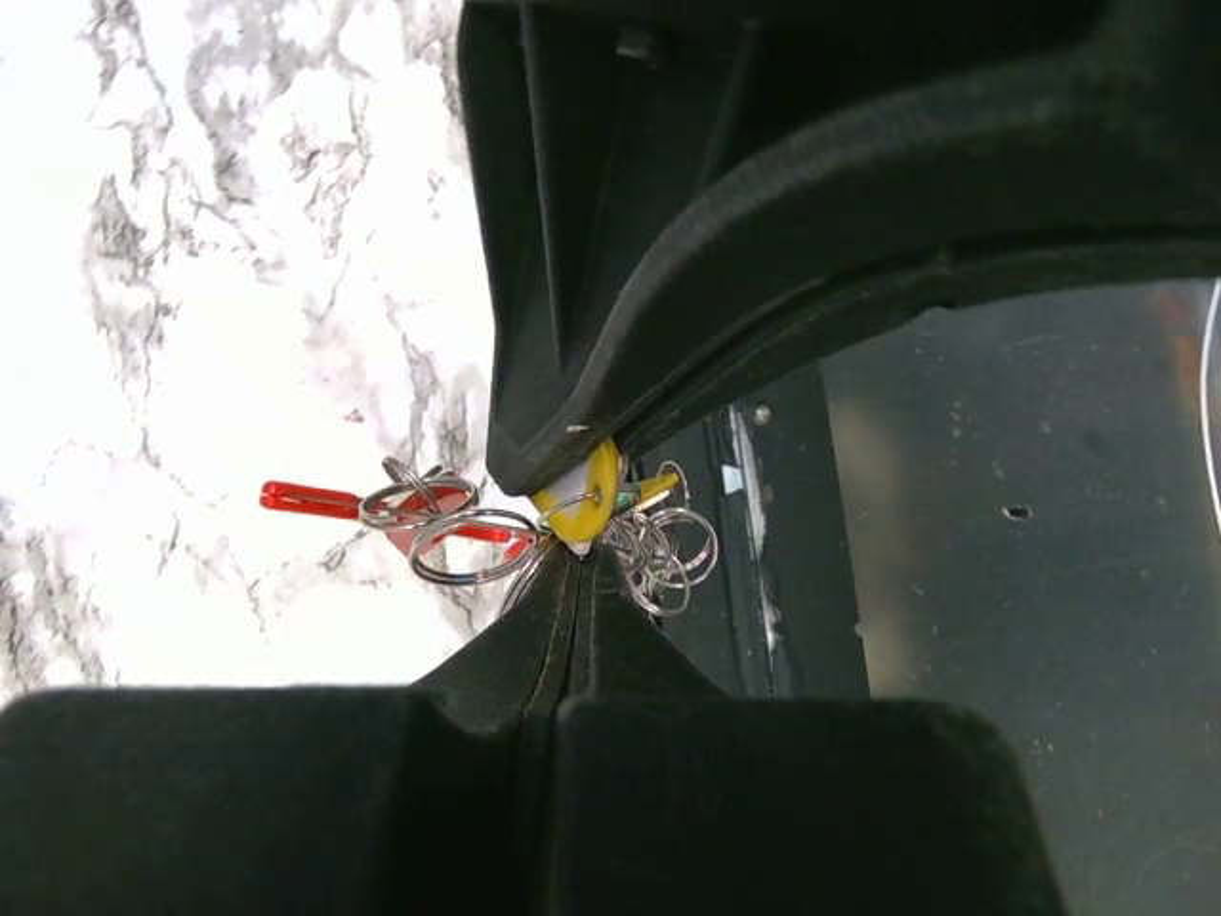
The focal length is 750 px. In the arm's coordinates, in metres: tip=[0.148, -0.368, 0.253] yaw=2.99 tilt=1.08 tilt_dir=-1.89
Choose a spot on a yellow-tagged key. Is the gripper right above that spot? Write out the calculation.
Yellow-tagged key: at (584, 512)
Where the gripper would land: (458, 584)
Gap right in the picture ≈ -0.007 m, after correcting for the viewing angle (in raw pixels, the point is right of the landing spot)
Gap up in the picture ≈ 0.007 m
Picture right, in the arm's axes = (cos(yaw), sin(yaw)) = (cos(2.99), sin(2.99)) = (-0.989, 0.151)
Picture up, in the arm's axes = (-sin(yaw), cos(yaw)) = (-0.151, -0.989)
Move = gap right · picture right + gap up · picture up = -0.007 · (-0.989, 0.151) + 0.007 · (-0.151, -0.989) = (0.006, -0.008) m
Target = tip + move = (0.148, -0.368) + (0.006, -0.008) = (0.154, -0.376) m
Length of the move = √(0.006² + (-0.008)²) = 0.010 m
Lined up (within 0.02 m)? 0.010 < 0.02, so yes
